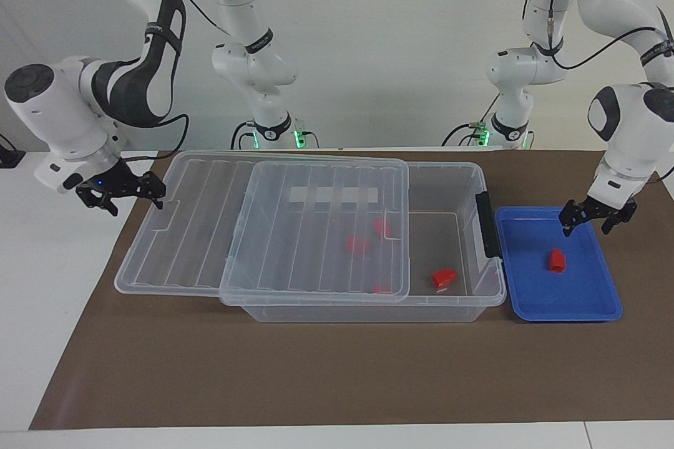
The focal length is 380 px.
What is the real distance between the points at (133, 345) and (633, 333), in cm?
115.4
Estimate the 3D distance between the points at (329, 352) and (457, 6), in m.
1.356
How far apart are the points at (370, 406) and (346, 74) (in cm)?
139.3
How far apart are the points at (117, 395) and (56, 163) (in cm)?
48.7
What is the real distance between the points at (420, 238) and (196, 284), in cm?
55.4
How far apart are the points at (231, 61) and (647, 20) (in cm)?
100.6
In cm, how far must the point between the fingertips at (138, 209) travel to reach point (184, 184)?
10.8
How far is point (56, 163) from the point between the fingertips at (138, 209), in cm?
21.0
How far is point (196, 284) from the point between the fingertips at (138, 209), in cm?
25.7
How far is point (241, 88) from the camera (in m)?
1.153
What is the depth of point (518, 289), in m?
0.959
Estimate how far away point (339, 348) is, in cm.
87.4
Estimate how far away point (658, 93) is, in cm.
61.9
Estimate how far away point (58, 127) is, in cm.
59.8
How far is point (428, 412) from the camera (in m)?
0.798
